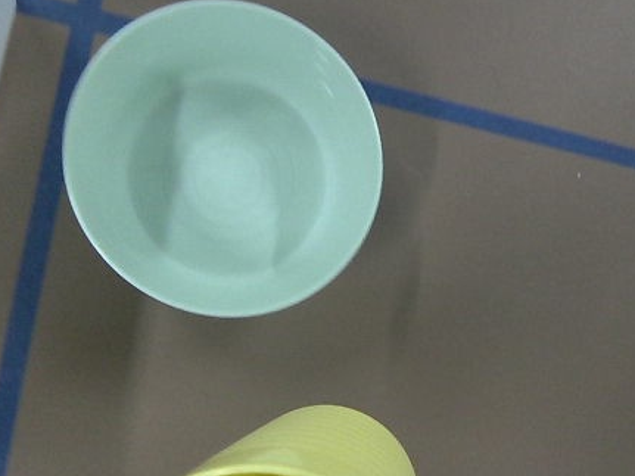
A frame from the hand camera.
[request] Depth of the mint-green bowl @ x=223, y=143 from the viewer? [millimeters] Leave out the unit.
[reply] 306
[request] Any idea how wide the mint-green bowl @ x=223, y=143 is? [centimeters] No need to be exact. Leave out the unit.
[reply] 12
